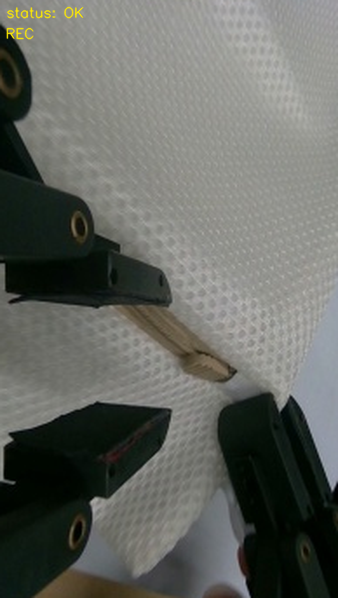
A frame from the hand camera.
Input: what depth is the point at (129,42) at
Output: around 0.129 metres
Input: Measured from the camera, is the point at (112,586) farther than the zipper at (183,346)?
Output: yes
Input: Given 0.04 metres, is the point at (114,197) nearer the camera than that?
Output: no
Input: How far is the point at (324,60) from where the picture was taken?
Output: around 0.205 metres
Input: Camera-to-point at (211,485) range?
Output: around 0.154 metres
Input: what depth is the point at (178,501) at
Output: around 0.151 metres
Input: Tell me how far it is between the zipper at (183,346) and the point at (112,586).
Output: around 0.131 metres
